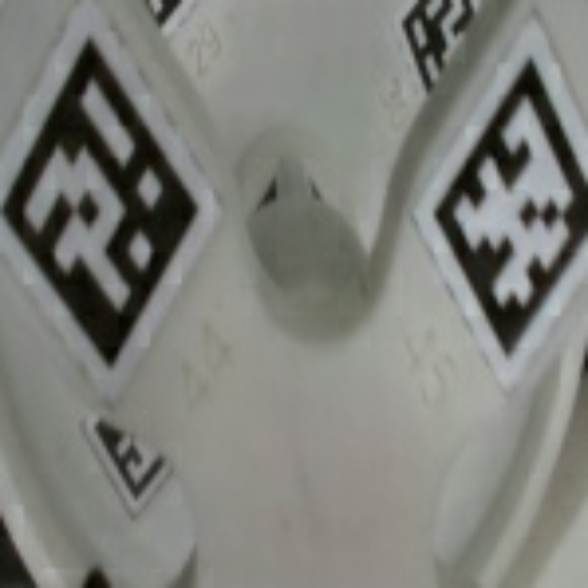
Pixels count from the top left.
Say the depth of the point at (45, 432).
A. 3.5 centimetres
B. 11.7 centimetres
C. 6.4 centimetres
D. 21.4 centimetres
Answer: D
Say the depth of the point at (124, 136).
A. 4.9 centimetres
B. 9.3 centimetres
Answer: B
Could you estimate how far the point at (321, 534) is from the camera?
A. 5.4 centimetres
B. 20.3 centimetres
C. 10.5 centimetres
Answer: C
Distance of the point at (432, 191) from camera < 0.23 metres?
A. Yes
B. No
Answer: A
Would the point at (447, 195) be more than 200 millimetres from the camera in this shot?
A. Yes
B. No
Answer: B
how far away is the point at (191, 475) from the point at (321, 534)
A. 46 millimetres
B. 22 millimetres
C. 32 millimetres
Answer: B
